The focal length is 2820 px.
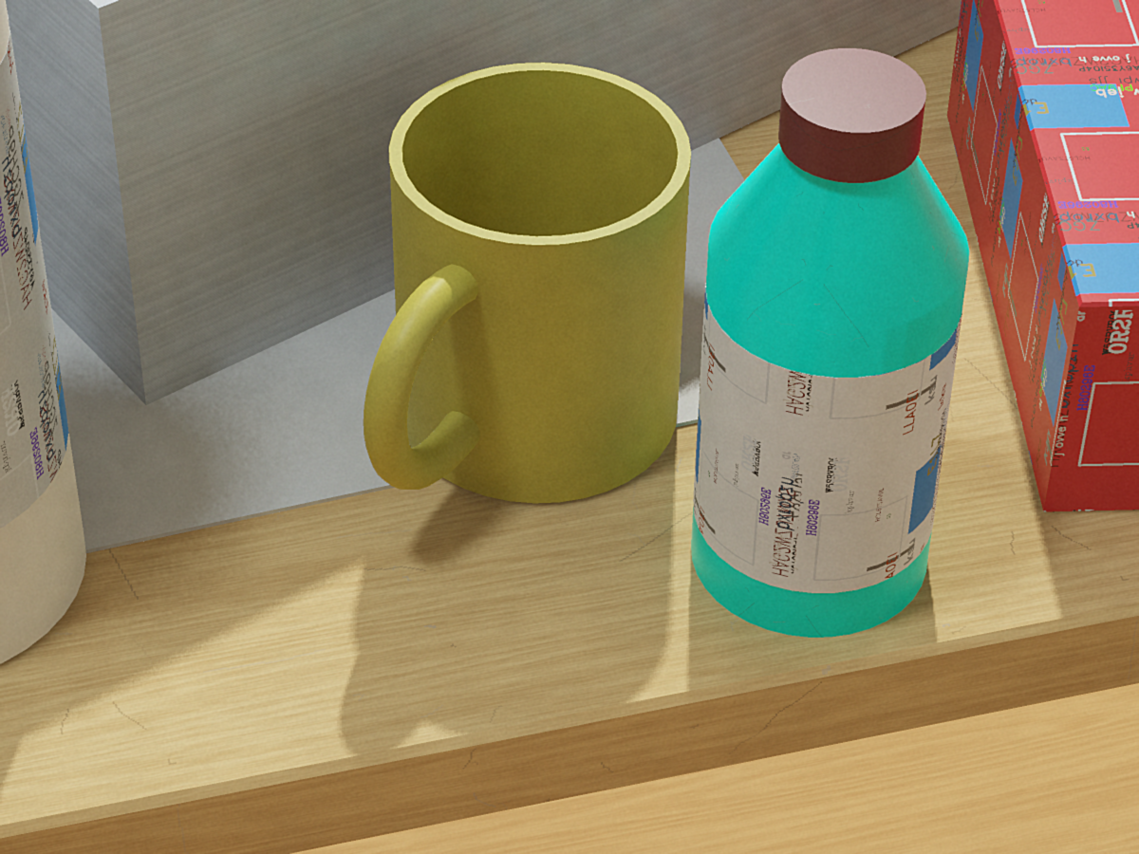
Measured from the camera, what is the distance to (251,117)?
680 millimetres

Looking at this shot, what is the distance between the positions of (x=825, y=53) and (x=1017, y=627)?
0.151 meters

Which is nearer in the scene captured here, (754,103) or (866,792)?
(754,103)

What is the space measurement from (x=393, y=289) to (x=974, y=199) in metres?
0.161

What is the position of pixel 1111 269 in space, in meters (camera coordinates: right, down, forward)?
(0.126, -0.037, 0.654)

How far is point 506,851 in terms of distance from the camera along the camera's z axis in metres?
1.514

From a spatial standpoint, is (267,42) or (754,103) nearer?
(267,42)

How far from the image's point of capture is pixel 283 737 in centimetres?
63.3

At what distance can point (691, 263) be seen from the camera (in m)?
0.758

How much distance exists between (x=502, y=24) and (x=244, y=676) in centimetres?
18.4

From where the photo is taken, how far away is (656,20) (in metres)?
0.754

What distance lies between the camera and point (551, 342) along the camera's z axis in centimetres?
65.4

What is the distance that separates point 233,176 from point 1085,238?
8.09 inches

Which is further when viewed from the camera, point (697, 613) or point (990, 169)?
point (990, 169)

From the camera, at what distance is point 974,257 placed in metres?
0.763

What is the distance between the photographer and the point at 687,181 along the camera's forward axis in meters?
0.657

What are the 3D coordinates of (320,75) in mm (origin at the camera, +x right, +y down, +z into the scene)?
(-61, -86, 687)
